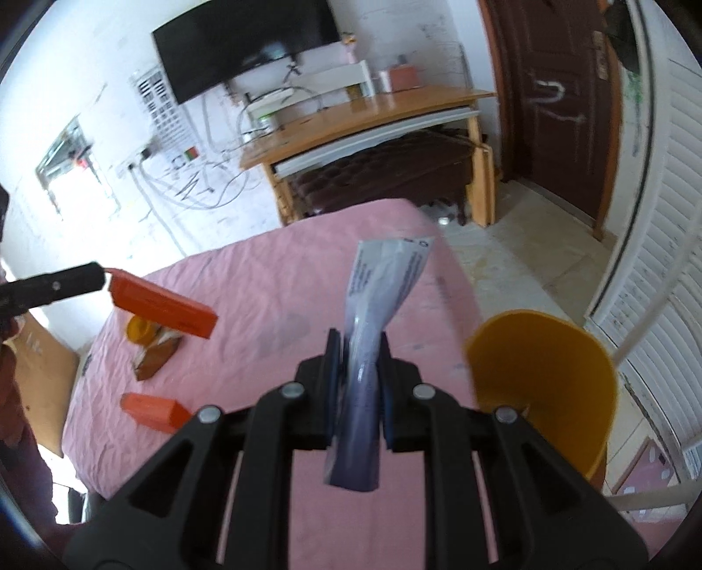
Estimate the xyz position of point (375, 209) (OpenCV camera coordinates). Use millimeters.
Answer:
(25, -84, 333)

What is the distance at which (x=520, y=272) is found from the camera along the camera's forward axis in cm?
112.6

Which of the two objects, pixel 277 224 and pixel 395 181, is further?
pixel 277 224

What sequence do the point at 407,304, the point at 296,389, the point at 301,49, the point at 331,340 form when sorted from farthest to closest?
the point at 301,49, the point at 407,304, the point at 331,340, the point at 296,389

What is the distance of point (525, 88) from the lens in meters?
1.113

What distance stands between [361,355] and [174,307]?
0.510 ft

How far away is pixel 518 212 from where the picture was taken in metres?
1.414

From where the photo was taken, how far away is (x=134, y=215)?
1.316 m

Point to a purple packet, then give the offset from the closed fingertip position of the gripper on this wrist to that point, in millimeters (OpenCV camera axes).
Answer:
(371, 333), offset (5, -14, -24)

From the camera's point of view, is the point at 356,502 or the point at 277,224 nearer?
the point at 356,502

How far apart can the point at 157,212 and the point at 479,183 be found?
76.76 inches

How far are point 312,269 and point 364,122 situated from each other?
850mm

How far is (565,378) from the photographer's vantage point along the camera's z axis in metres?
0.277

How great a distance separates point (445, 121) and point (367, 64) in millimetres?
740

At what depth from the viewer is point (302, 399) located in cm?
7.5

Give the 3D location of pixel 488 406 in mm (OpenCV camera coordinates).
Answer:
(235, 232, 397)

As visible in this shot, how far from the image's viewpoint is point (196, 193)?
1413mm

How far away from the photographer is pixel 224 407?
18.7cm
